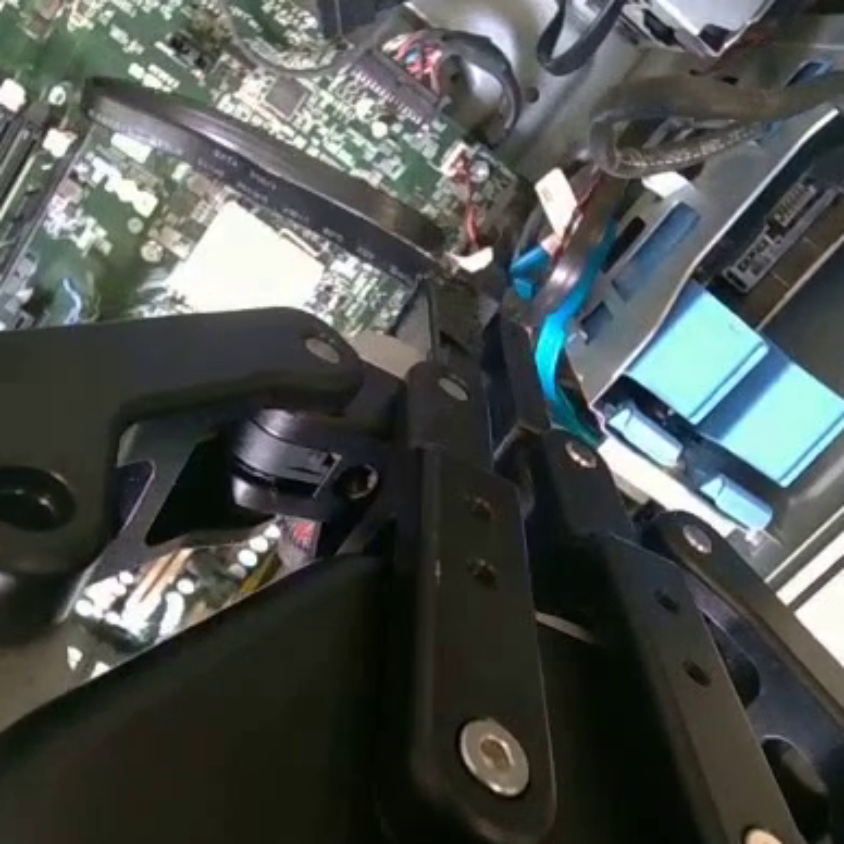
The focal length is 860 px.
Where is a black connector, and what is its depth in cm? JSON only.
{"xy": [349, 7], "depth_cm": 27.1}
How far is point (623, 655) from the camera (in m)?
0.084
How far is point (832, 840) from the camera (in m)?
0.087
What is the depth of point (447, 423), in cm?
11.2
